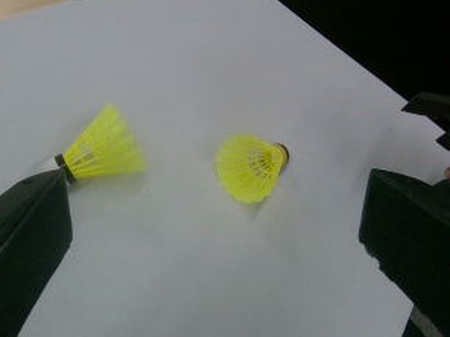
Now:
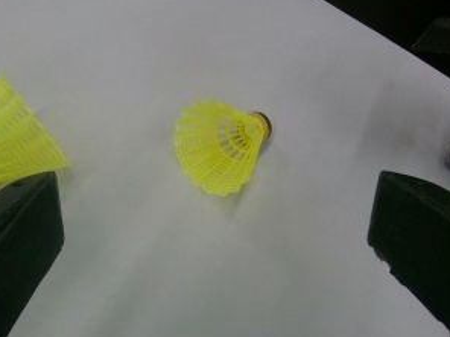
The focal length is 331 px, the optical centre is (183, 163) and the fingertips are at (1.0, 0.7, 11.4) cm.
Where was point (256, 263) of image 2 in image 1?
[268, 256]
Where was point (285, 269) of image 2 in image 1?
[289, 263]
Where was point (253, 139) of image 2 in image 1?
[274, 163]
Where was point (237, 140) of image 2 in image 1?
[262, 163]
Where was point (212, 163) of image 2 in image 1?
[242, 178]
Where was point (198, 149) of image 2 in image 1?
[233, 167]
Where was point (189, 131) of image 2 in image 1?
[228, 153]
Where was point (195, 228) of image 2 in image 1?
[226, 225]
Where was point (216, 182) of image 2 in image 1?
[244, 193]
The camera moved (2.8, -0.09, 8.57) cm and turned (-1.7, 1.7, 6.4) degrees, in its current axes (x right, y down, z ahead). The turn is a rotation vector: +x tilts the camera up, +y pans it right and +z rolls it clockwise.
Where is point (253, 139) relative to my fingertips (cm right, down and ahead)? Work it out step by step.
Same point in image 1: (274, 163)
Lens distortion: small, but the parallax is too slight for a reliable depth
Depth ≈ 23.3 cm
Right of the camera = (x - centre x) × depth / focal length = (253 - 183) × 23.3 / 331 = 4.9 cm
Down from the camera = (y - centre y) × depth / focal length = (139 - 163) × 23.3 / 331 = -1.7 cm
From the fingertips = (right, down, depth) - fingertips = (4.9, -1.7, 23.3) - (1.0, 0.7, 11.4) = (3.9, -2.4, 11.9) cm
Between the fingers? no
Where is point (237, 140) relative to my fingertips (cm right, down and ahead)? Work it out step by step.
Same point in image 1: (262, 163)
Lens distortion: small, but the parallax is too slight for a reliable depth
Depth ≈ 24.7 cm
Right of the camera = (x - centre x) × depth / focal length = (237 - 183) × 24.7 / 331 = 4.0 cm
Down from the camera = (y - centre y) × depth / focal length = (140 - 163) × 24.7 / 331 = -1.7 cm
From the fingertips = (right, down, depth) - fingertips = (4.0, -1.7, 24.7) - (1.0, 0.7, 11.4) = (3.0, -2.4, 13.3) cm
Between the fingers? no
